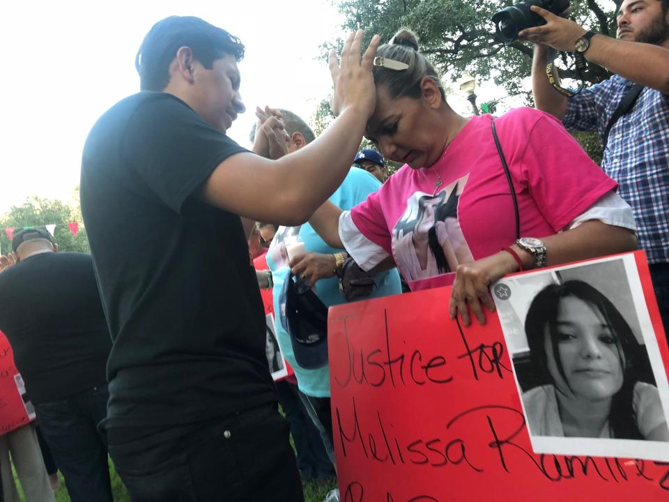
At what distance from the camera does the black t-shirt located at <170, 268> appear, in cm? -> 135.4cm
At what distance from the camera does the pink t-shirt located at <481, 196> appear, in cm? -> 150.7cm
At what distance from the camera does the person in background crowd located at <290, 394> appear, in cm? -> 289.3cm
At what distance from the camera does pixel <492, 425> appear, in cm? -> 138.5cm
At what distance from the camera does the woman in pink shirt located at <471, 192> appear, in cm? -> 152.0cm
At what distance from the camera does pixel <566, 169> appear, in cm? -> 144.6cm
